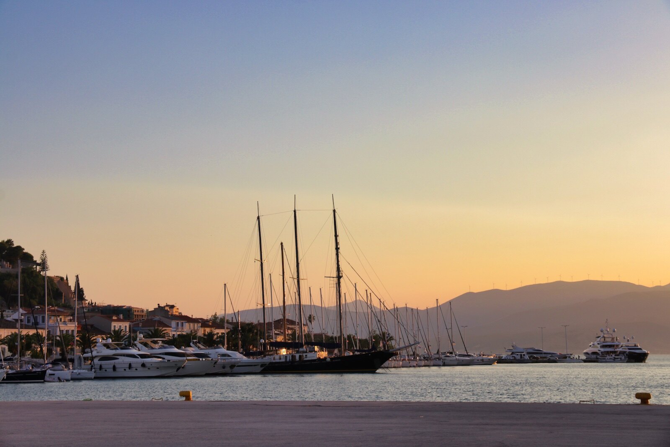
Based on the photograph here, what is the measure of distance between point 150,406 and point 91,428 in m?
6.01

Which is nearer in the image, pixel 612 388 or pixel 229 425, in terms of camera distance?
pixel 229 425

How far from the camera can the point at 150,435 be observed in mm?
14516

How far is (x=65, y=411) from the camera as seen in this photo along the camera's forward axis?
2003 cm

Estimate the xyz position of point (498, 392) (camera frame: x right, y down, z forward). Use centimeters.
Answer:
(1335, 1384, 6125)

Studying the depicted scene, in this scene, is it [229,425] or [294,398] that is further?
[294,398]

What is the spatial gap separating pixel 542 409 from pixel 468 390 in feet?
157

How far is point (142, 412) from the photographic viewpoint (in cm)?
1928

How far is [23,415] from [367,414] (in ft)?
28.3

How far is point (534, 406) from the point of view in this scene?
20016 millimetres

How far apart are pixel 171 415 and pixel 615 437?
10.4 metres

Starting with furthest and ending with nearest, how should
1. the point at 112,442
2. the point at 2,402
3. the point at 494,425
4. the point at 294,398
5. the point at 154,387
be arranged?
the point at 154,387
the point at 294,398
the point at 2,402
the point at 494,425
the point at 112,442

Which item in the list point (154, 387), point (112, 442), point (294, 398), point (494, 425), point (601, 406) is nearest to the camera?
point (112, 442)

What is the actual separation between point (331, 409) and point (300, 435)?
5.46m

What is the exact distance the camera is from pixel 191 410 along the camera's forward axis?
65.1ft

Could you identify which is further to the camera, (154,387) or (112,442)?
(154,387)

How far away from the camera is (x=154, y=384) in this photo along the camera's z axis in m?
74.4

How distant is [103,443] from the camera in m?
13.3

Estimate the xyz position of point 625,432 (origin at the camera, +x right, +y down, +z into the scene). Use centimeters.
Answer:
(559, 401, 1438)

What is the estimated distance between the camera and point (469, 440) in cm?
1342

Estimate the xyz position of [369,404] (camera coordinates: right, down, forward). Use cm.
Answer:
(99, 512, 2117)

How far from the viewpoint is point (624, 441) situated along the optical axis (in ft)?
43.1

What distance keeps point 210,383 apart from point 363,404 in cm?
5733
